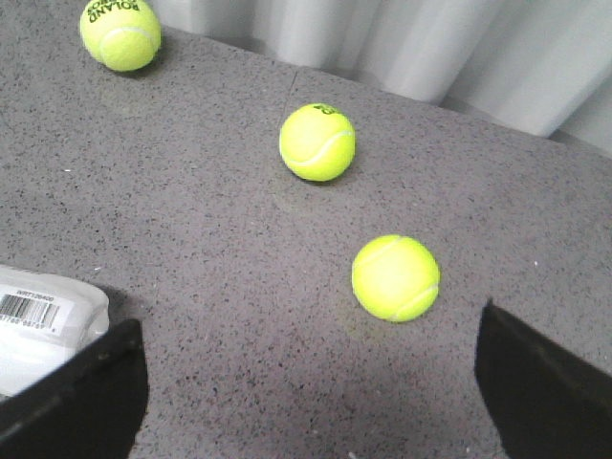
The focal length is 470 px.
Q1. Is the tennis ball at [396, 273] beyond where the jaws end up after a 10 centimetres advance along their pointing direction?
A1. Yes

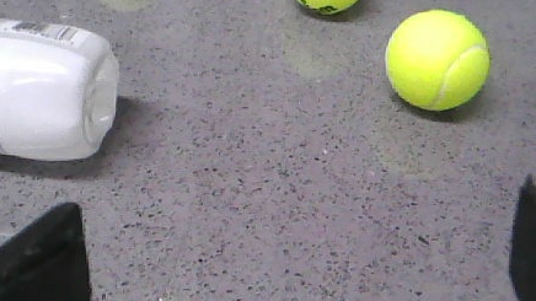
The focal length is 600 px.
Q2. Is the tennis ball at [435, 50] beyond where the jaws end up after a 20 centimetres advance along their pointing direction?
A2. Yes

